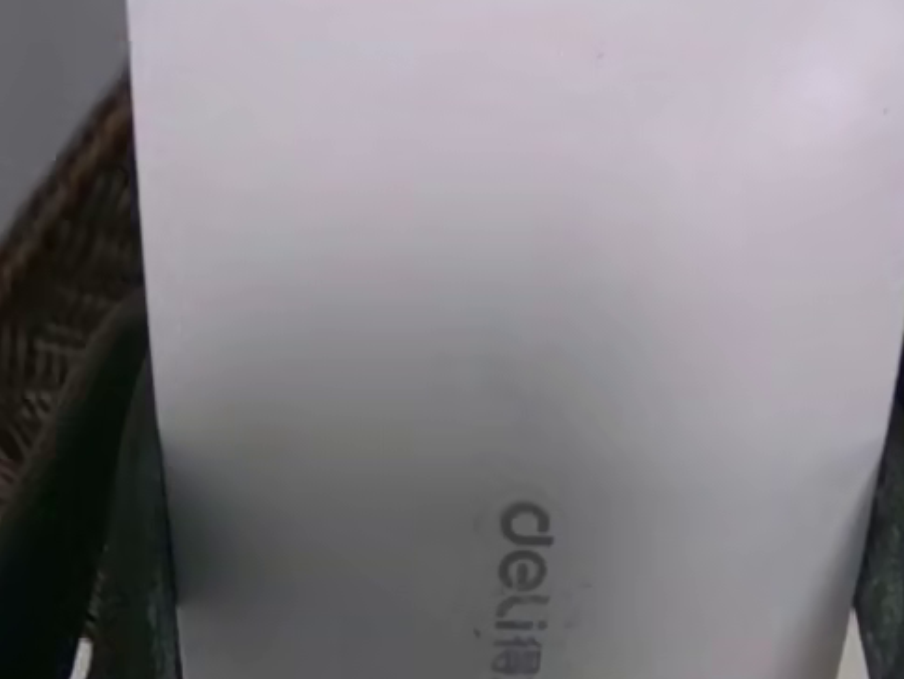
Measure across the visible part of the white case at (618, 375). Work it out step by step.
Actual span ≈ 6.5 cm
Edges: (151, 375), (895, 375)
Span in pixels = 895 - 151 = 744 px
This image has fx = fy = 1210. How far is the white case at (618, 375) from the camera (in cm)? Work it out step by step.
Depth = focal length × actual span / span in pixels = 1210 × 6.5 / 744 = 10.6 cm
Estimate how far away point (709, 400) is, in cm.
10.6
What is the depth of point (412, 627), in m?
0.116
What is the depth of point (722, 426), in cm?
10.7
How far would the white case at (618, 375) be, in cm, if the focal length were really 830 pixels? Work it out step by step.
Depth = focal length × actual span / span in pixels = 830 × 6.5 / 744 = 7.3 cm
